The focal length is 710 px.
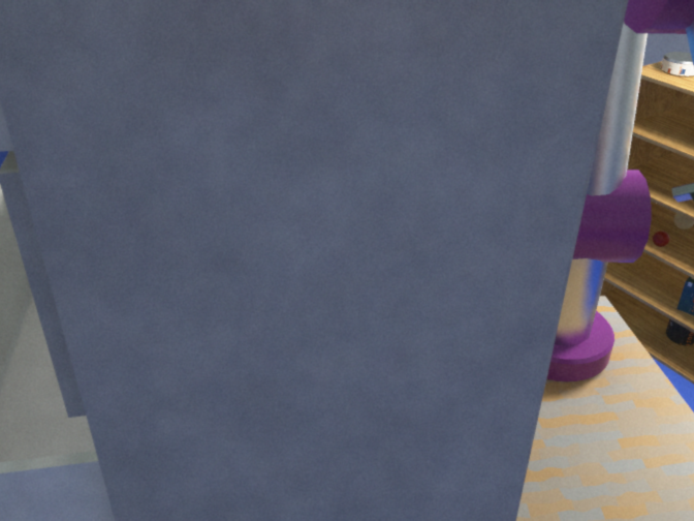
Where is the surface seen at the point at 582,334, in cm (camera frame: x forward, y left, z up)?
(83.8, -28.0, -8.8)

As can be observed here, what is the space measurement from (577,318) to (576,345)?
1.58 inches

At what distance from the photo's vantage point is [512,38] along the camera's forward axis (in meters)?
0.287

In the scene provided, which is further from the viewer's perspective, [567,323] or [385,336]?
[567,323]

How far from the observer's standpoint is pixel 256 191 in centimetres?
30.4

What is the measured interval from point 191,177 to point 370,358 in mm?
136

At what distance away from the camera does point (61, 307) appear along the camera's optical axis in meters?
0.318

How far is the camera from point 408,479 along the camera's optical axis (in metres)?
0.425

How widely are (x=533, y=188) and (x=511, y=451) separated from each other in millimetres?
180

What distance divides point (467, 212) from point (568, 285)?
1.672ft

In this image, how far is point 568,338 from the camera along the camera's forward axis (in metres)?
0.836

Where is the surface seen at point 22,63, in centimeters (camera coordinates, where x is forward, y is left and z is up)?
(25.9, 11.9, 7.2)

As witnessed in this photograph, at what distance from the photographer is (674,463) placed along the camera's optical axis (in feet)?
2.422

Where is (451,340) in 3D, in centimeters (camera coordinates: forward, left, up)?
(37.0, -5.5, -4.2)

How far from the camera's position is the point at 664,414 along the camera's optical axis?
0.798 metres

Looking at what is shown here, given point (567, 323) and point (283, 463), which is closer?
point (283, 463)

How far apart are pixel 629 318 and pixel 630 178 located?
132.4cm

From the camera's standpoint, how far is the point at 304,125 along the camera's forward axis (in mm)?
291

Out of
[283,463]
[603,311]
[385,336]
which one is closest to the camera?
[385,336]

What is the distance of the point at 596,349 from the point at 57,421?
0.593m

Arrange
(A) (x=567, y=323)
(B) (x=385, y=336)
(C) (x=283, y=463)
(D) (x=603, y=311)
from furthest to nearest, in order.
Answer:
(D) (x=603, y=311) > (A) (x=567, y=323) > (C) (x=283, y=463) > (B) (x=385, y=336)

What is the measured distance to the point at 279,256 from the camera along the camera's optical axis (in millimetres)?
324
